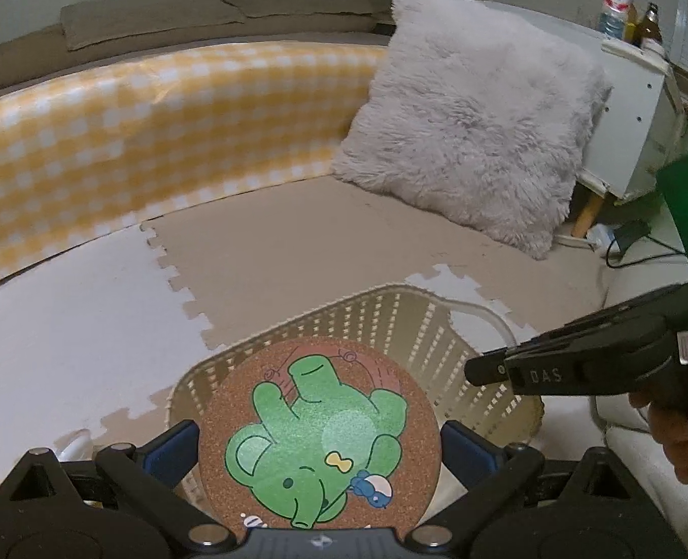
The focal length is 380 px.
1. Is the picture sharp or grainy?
Grainy
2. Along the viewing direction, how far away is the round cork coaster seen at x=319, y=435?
Approximately 0.131m.
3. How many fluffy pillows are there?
just one
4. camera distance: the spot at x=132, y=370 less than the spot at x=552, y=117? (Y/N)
Y.
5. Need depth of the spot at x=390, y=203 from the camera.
Approximately 0.562m.
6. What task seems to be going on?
moving a round mat at the basket
